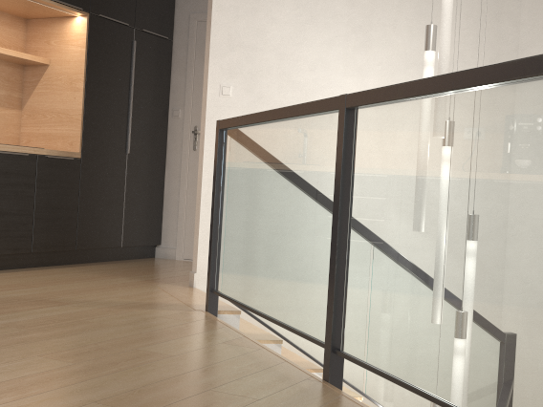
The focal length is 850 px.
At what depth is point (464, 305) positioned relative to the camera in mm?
2265

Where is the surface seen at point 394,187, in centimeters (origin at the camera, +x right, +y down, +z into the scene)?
(37, -5, 265)

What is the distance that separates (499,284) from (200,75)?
5385 millimetres

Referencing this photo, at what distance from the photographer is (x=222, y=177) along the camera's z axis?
4.37 m

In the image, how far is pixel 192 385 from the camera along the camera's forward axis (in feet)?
9.10

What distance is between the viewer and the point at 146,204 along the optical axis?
7.12 m

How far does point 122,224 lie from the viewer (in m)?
6.81

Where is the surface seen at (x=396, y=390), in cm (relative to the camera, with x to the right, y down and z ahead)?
(69, 104, 482)

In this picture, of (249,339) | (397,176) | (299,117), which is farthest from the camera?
(249,339)

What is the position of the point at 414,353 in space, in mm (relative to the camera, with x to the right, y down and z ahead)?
(408, 429, 2488)

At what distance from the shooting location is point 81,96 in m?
6.24

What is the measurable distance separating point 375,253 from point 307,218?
58cm

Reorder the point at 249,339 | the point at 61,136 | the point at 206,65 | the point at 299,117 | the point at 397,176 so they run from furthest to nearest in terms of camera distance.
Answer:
1. the point at 61,136
2. the point at 206,65
3. the point at 249,339
4. the point at 299,117
5. the point at 397,176

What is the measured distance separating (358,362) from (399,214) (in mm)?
525

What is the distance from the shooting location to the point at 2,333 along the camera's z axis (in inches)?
134

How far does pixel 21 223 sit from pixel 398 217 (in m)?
3.74

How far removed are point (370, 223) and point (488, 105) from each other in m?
0.70

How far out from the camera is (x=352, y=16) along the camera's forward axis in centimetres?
569

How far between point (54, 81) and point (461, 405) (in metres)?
4.86

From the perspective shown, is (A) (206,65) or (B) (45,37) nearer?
(A) (206,65)

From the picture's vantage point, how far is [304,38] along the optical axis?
18.3ft

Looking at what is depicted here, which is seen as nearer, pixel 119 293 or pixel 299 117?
pixel 299 117
